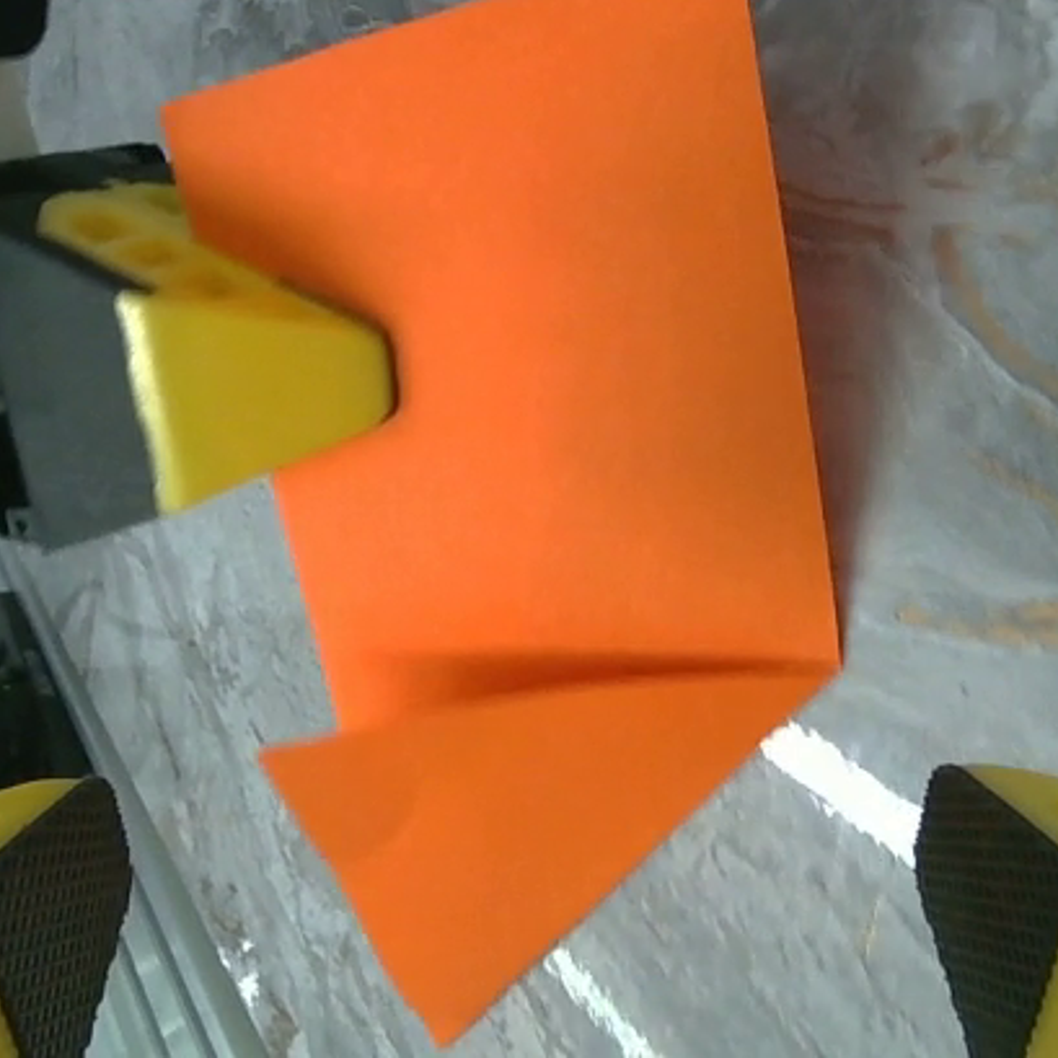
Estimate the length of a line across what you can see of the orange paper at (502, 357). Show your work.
Actual size ~ 13.6 cm
Endpoints: (448, 11), (589, 914)
Size in the image = sqrt((589 - 448)**2 + (914 - 11)**2) = 914 px
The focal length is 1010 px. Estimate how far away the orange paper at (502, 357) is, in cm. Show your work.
Depth = focal length * actual size / size in the image = 1010 * 13.6 / 914 = 15.0 cm
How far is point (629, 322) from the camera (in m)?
0.137
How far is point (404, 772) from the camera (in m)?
0.162
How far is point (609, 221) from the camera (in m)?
0.134
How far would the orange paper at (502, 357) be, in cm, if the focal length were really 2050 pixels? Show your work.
Depth = focal length * actual size / size in the image = 2050 * 13.6 / 914 = 30.5 cm
